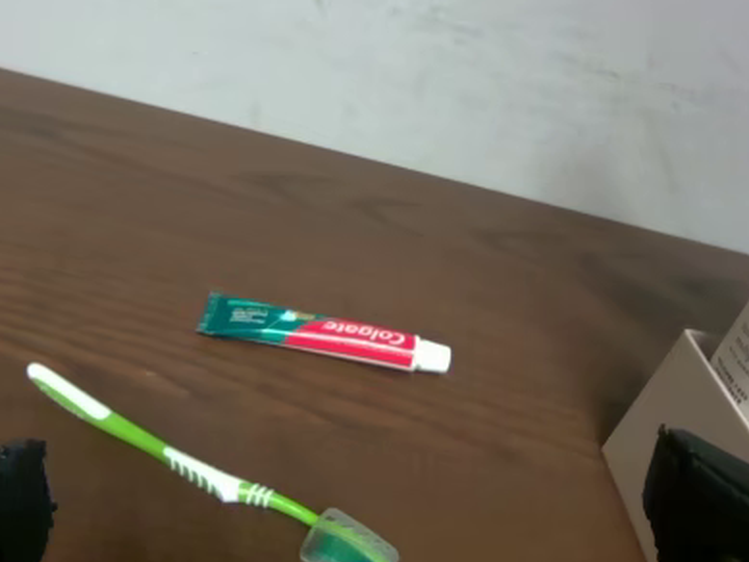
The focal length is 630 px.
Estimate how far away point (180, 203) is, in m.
0.474
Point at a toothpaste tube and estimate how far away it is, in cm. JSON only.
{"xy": [247, 320], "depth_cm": 36.2}
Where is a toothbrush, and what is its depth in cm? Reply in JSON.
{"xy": [351, 555], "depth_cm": 25.2}
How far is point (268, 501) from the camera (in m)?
0.273
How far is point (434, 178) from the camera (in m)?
0.624
